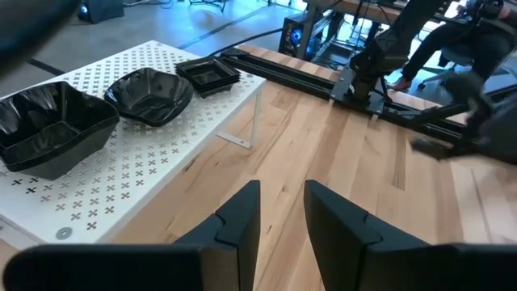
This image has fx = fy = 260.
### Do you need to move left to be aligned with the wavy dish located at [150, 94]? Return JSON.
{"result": true}

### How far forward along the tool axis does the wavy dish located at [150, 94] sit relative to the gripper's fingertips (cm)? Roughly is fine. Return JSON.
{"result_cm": 22}

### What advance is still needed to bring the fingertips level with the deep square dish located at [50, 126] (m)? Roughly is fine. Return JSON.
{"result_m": 0.14}

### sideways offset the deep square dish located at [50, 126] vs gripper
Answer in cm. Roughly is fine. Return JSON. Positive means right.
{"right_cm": -21}

